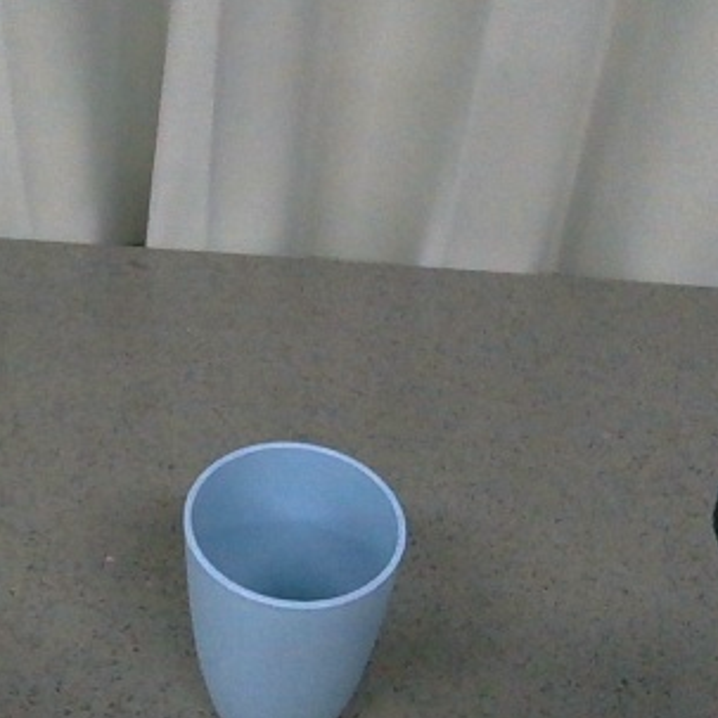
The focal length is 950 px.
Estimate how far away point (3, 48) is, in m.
0.619
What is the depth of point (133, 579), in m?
0.436
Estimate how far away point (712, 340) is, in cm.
62.5
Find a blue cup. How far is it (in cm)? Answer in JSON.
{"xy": [297, 536], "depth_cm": 38.2}
